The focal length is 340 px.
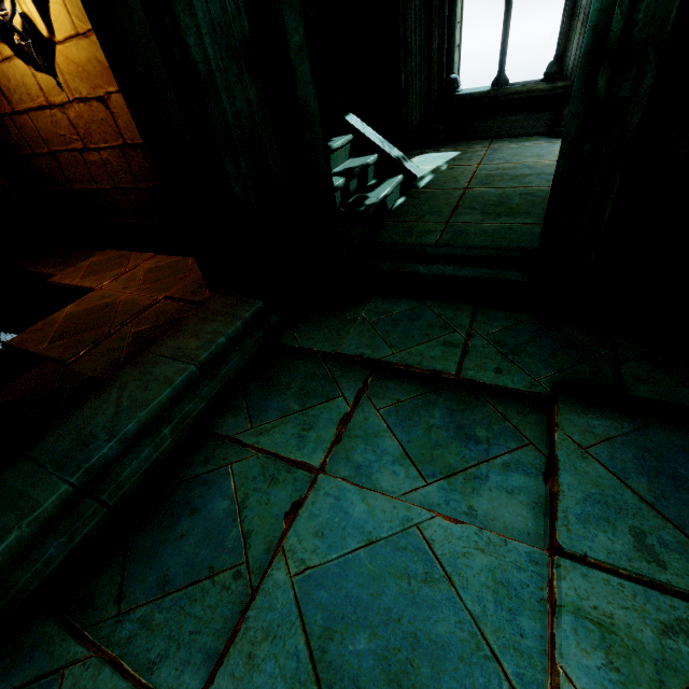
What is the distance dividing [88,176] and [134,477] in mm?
3589

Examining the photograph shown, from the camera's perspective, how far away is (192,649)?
1238 millimetres

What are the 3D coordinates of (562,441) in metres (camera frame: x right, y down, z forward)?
(1.00, 0.45, 1.58)

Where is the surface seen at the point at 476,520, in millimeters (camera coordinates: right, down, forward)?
(550, 734, 1438)

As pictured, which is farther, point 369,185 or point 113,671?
point 369,185

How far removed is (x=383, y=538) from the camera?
4.62 ft

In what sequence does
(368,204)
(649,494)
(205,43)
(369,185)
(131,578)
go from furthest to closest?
(369,185) → (368,204) → (205,43) → (131,578) → (649,494)

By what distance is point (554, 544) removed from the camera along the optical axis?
1286mm

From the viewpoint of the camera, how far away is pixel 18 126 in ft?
12.1

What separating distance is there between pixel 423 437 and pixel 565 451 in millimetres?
630

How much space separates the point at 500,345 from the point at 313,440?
1.31 meters

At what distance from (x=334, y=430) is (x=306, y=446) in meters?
0.17

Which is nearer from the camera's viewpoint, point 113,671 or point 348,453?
point 113,671

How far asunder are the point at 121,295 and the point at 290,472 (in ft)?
8.83

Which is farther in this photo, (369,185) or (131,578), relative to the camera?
(369,185)

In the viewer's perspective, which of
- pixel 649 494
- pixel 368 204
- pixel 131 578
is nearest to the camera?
pixel 649 494

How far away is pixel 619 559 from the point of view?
3.98 ft

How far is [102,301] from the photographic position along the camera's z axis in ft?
10.7

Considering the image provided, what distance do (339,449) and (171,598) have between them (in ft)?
3.00

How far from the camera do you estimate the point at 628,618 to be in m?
1.09

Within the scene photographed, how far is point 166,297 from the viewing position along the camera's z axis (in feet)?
10.3

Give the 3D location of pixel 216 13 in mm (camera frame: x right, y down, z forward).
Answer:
(-680, -1765, 1837)

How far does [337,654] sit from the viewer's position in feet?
3.78
